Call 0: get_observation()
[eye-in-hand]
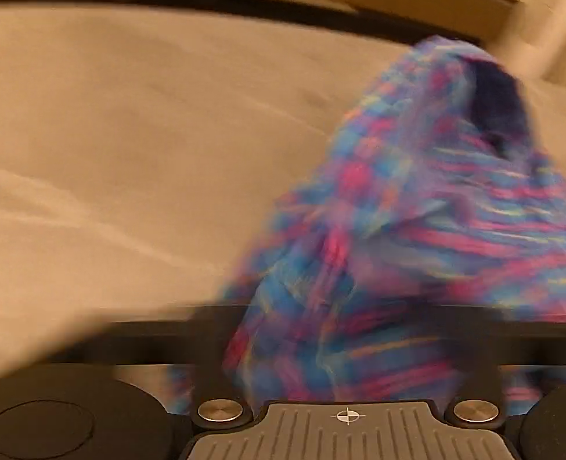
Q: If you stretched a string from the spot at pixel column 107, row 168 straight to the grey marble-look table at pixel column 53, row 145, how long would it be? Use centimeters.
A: 4.7 cm
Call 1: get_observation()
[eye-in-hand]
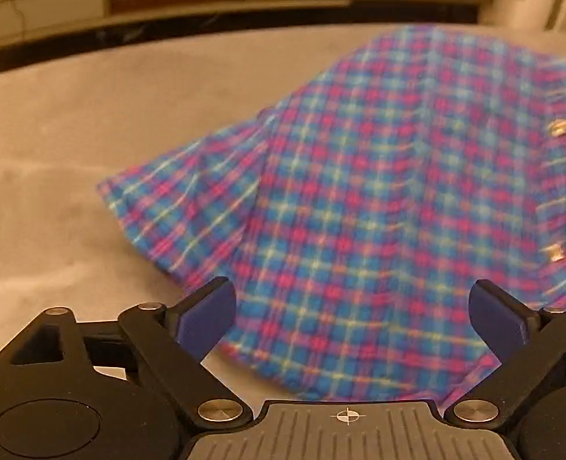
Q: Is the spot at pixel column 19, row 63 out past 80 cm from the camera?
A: yes
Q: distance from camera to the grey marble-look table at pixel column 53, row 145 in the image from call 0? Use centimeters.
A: 25.9 cm
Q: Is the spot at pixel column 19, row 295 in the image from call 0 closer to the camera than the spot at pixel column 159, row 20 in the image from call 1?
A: yes
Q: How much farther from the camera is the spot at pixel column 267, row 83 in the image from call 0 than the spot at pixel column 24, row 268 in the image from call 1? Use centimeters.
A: 8.7 cm
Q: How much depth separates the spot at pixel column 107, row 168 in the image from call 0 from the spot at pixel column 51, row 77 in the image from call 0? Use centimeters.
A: 4.3 cm
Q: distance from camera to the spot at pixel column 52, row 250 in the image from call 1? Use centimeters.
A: 29.7 cm
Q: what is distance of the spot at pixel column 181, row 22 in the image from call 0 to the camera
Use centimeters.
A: 40.9 cm
